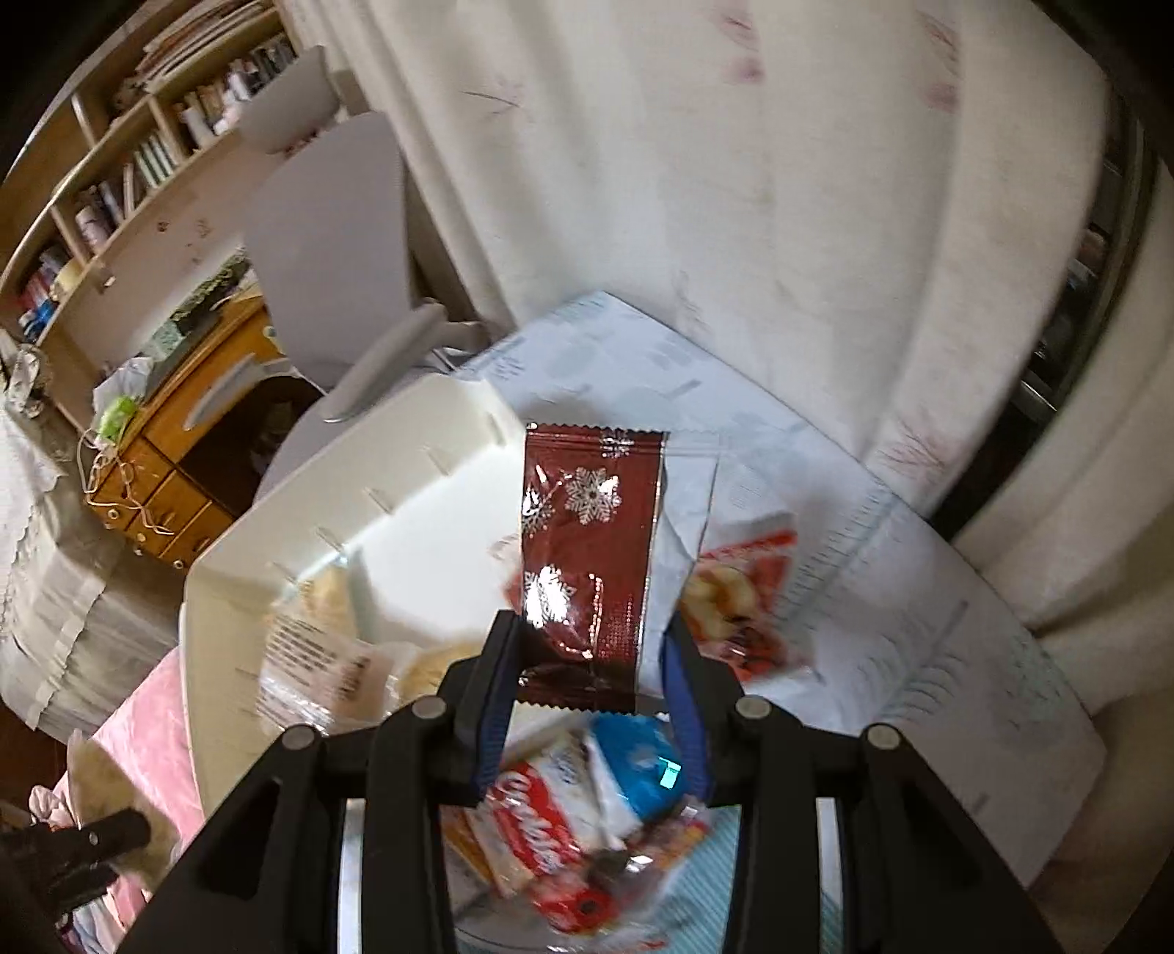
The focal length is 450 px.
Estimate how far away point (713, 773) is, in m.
0.065
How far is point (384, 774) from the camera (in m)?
0.057
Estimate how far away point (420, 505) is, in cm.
33.7
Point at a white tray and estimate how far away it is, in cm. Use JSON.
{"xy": [241, 580], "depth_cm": 29.3}
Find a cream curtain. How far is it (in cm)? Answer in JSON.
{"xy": [770, 204], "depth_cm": 21.4}
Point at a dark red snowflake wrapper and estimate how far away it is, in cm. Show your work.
Pixel: (587, 558)
Edge pixels: (522, 563), (648, 573)
Span in the image = √((648 - 522)² + (573 - 563)²) = 126 px
Real span ≈ 3.2 cm
Depth = focal length × real span / span in the image = 450 × 3.2 / 126 = 11.4 cm
